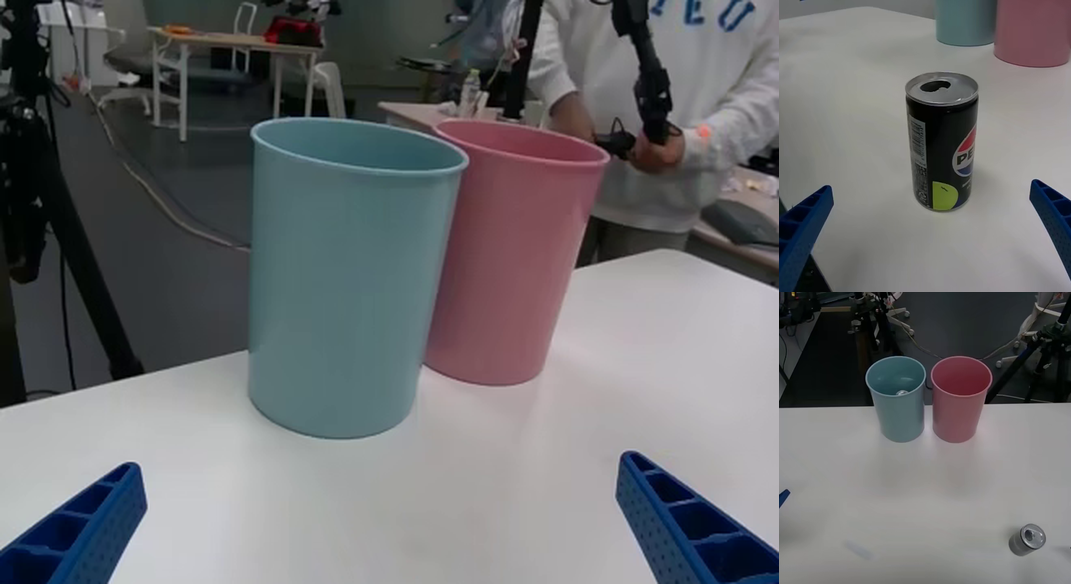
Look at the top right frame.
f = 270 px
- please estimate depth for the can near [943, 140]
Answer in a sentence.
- The estimated depth of the can near [943, 140] from the camera is 7.2 inches.
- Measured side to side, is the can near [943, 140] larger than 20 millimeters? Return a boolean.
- true
